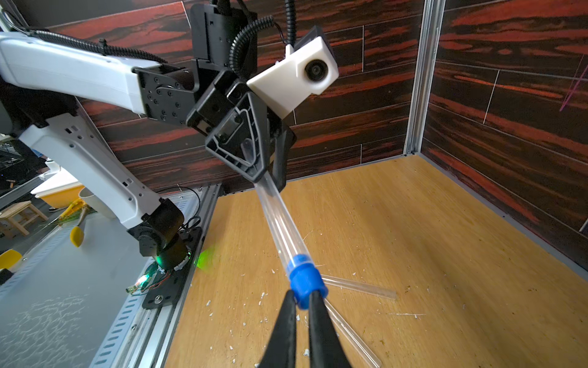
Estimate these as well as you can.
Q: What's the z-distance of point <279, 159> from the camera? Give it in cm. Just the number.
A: 19.1
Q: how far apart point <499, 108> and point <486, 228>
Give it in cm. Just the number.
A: 24.0
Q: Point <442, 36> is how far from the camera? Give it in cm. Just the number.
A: 54.7
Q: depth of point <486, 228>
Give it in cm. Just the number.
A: 44.2
